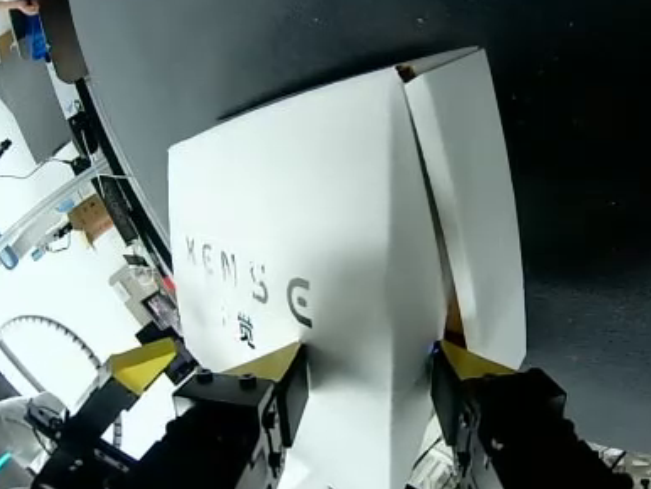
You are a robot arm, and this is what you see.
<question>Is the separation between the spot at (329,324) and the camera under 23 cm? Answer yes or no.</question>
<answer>yes</answer>
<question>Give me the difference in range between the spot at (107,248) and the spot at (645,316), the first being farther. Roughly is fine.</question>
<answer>about 284 cm</answer>
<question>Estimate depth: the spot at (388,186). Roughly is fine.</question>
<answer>about 8 cm</answer>
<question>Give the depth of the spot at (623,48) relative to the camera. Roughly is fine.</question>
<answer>about 5 cm</answer>
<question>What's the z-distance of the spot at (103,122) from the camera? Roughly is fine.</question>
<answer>about 107 cm</answer>
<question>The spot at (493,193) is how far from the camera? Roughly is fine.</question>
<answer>about 10 cm</answer>
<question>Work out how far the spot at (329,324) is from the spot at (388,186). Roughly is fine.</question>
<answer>about 5 cm</answer>
